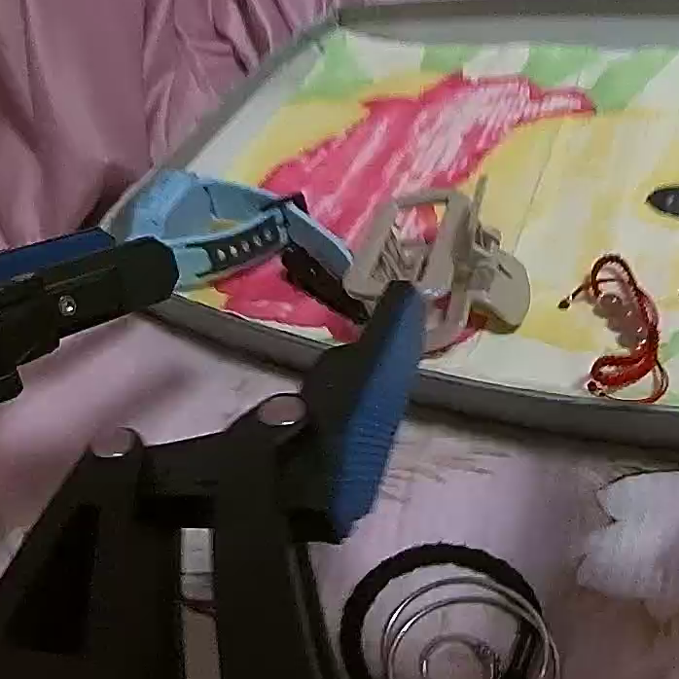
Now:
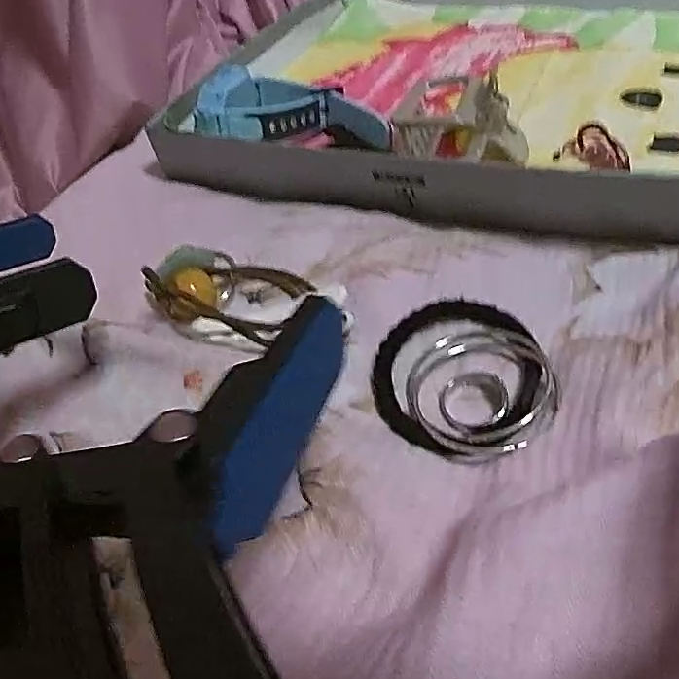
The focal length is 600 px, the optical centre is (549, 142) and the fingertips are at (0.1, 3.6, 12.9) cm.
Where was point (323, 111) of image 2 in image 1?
[282, 225]
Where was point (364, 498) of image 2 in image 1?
out of view
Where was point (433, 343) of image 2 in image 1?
[413, 590]
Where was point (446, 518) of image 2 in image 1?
out of view
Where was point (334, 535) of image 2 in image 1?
out of view
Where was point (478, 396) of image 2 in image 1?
[465, 655]
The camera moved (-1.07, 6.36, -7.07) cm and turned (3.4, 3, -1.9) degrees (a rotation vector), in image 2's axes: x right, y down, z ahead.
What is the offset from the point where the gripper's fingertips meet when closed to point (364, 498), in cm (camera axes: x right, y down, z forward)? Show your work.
In image 1: out of view, so can't triangulate
Estimated depth ≈ 12.7 cm
Right of the camera ≈ -4.7 cm
Down from the camera ≈ 9.0 cm
From the fingertips = (right, down, depth) − fingertips = (-4.7, 9.0, 12.7) − (0.1, 3.6, 12.9) = (-4.8, 5.4, -0.2) cm
Is that point where the fingertips would close? no
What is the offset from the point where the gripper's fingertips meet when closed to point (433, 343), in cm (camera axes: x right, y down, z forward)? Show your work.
In image 1: (413, 590)
Lens distortion: too large to triangulate
Estimated depth ≈ 18.4 cm
Right of the camera ≈ -3.8 cm
Down from the camera ≈ 6.5 cm
From the fingertips = (right, down, depth) − fingertips = (-3.8, 6.5, 18.4) − (0.1, 3.6, 12.9) = (-3.9, 2.9, 5.5) cm
Is that point where the fingertips would close? no
